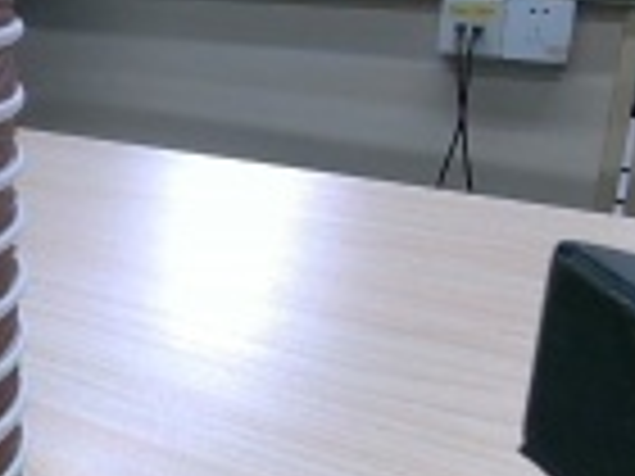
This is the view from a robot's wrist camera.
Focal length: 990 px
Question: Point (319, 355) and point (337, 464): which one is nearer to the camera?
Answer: Point (337, 464).

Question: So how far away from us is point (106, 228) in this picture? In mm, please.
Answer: 442 millimeters.

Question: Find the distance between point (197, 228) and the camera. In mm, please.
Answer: 452 millimeters.

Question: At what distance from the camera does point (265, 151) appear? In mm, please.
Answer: 1645 millimeters.

